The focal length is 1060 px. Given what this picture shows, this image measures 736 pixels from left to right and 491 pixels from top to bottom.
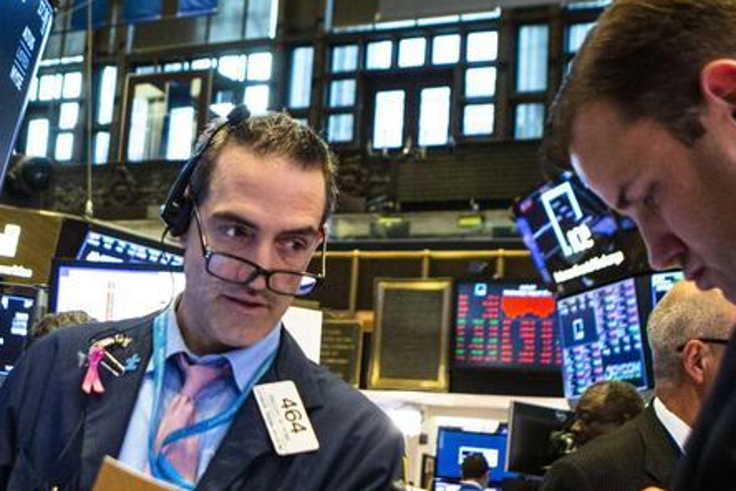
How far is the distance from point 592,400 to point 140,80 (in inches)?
540

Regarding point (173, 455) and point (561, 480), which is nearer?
point (173, 455)

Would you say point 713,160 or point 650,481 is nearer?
point 713,160

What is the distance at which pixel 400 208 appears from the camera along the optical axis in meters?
15.0

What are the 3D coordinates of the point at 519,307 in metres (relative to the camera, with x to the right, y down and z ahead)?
(1.44, 0.59, 9.95)

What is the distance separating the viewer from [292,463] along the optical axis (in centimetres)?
170

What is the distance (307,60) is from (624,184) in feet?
53.2

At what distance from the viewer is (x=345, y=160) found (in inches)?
622

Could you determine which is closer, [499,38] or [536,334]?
[536,334]

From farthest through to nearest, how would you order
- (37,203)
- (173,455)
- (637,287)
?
(37,203) → (637,287) → (173,455)

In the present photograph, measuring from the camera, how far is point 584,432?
465 centimetres

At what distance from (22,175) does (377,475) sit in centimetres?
597

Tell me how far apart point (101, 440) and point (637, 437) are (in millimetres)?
1646

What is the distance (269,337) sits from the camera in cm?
188

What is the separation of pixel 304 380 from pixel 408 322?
9.41 metres

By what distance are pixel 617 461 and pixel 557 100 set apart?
1.76 meters

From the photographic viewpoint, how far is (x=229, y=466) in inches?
65.9

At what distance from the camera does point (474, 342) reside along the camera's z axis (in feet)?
33.5

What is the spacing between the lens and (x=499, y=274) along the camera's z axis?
11852 millimetres

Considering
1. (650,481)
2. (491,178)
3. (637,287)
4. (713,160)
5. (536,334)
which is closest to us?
(713,160)

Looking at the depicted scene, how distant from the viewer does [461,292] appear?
10216 millimetres

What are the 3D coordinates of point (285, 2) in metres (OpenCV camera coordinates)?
(-1.27, -3.82, 17.13)

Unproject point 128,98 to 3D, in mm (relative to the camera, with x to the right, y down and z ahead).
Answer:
(-3716, -2285, 17186)
